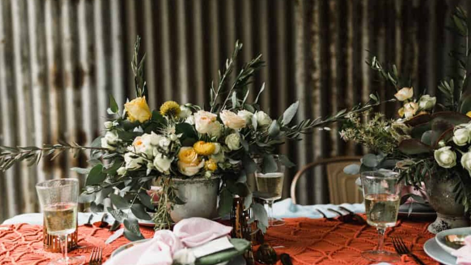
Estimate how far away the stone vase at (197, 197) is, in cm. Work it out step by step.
Opposite edges: (171, 211), (217, 211)
True span ≈ 12.9 cm
Span in the image = 217 - 171 = 46 px
Focal length ≈ 510 px
Depth = focal length * true span / span in the image = 510 * 12.9 / 46 = 143.0 cm
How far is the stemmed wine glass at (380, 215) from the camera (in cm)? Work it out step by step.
Opposite edges: (380, 169), (383, 261)
True span ≈ 22.5 cm
Span in the image = sqrt((383 - 380)^2 + (261 - 169)^2) = 92 px
Depth = focal length * true span / span in the image = 510 * 22.5 / 92 = 124.7 cm
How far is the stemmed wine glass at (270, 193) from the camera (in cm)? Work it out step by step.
Opposite edges: (274, 162), (274, 225)
True span ≈ 18.7 cm
Span in the image = 225 - 162 = 63 px
Depth = focal length * true span / span in the image = 510 * 18.7 / 63 = 151.4 cm
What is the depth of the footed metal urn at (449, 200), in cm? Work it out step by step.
Opposite edges: (435, 174), (435, 234)
True span ≈ 16.5 cm
Span in the image = 234 - 174 = 60 px
Depth = focal length * true span / span in the image = 510 * 16.5 / 60 = 140.2 cm
